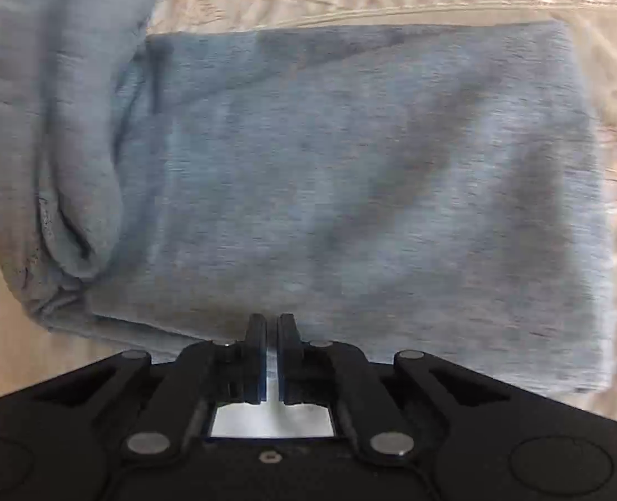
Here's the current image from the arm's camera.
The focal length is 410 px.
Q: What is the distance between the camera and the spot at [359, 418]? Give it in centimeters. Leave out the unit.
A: 6.5
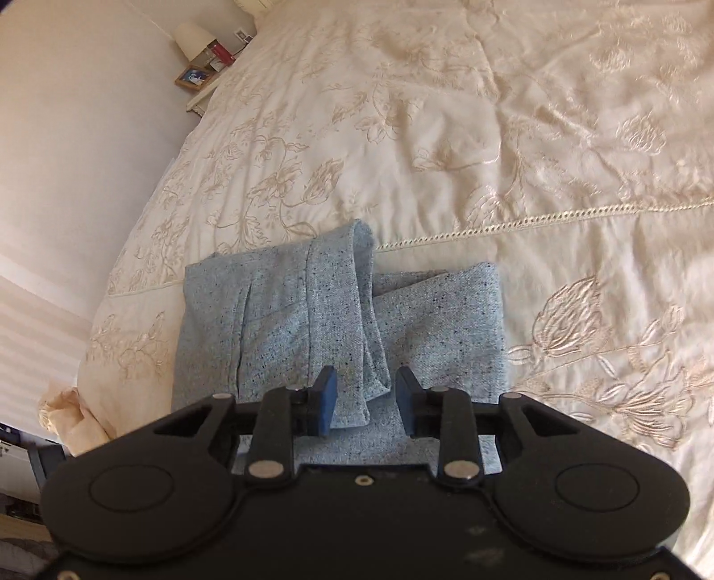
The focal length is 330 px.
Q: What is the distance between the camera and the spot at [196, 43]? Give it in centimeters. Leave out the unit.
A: 140.2
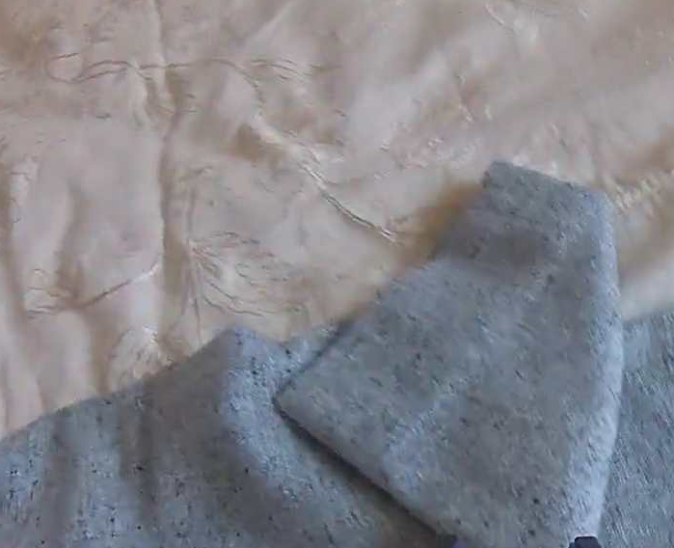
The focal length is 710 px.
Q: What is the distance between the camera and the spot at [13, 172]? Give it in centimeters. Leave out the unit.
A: 35.8
